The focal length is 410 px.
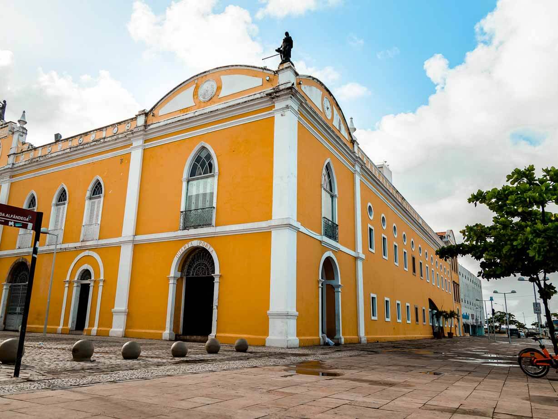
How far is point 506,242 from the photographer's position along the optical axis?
11.2m

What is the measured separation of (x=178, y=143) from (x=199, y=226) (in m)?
3.99

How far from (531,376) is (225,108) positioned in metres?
12.7

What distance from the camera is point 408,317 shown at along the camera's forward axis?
2819 cm

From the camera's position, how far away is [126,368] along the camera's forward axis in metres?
6.73

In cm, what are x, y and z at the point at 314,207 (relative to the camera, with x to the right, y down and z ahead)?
(135, -9, 1587)

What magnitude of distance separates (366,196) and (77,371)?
59.3 ft

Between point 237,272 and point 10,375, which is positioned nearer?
point 10,375

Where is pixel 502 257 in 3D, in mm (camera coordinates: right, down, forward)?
(6133, 1309, 11297)

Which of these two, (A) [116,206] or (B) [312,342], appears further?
(A) [116,206]

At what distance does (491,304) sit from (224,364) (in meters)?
32.5

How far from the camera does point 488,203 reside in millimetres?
12141

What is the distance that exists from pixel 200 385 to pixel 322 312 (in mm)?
11824

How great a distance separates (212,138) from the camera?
1634 centimetres

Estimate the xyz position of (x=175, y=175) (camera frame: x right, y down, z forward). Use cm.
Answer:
(-427, -139, 1701)

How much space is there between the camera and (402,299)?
2713cm

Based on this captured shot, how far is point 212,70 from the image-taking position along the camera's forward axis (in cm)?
1709

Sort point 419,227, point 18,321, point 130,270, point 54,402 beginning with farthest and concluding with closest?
1. point 419,227
2. point 18,321
3. point 130,270
4. point 54,402

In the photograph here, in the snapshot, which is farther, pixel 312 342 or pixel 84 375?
pixel 312 342

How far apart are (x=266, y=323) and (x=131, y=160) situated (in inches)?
394

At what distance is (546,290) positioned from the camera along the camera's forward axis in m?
11.8

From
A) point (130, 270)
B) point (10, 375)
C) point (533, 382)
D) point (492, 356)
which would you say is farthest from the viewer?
point (130, 270)

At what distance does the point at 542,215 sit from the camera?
11167 mm
